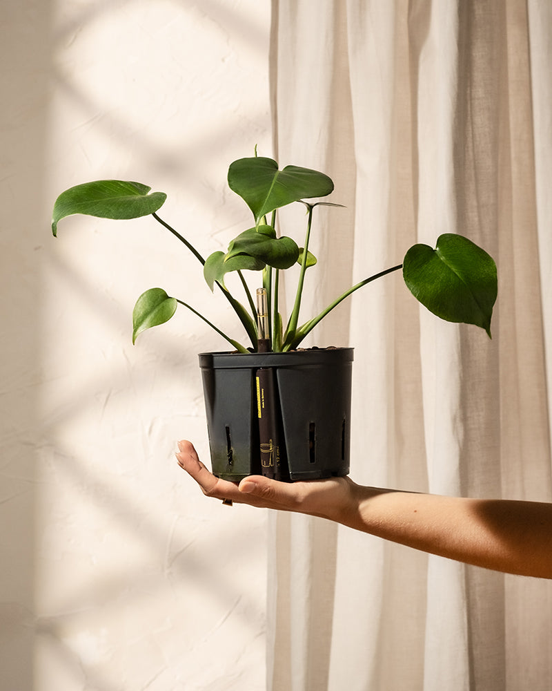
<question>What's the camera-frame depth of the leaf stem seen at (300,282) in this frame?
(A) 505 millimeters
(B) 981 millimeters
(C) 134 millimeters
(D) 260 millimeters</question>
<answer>(B) 981 millimeters</answer>
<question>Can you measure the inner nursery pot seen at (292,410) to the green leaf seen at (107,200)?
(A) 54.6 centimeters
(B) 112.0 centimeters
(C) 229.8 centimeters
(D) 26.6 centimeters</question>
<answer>(D) 26.6 centimeters</answer>
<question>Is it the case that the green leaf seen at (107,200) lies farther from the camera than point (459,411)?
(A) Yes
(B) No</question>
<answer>(B) No</answer>
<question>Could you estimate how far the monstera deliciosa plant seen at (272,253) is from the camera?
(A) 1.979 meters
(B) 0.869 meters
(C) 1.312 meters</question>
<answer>(B) 0.869 meters</answer>
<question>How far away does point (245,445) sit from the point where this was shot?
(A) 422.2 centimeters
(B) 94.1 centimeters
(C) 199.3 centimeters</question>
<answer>(B) 94.1 centimeters</answer>
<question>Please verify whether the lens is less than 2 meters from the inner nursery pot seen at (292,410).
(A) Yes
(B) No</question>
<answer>(A) Yes</answer>
